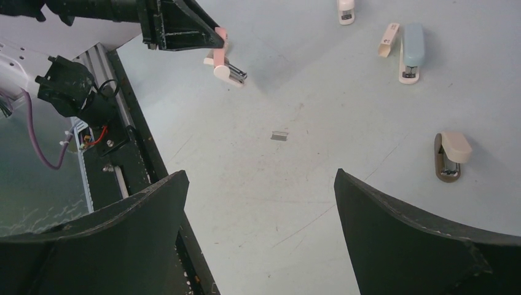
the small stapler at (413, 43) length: 10.3cm.
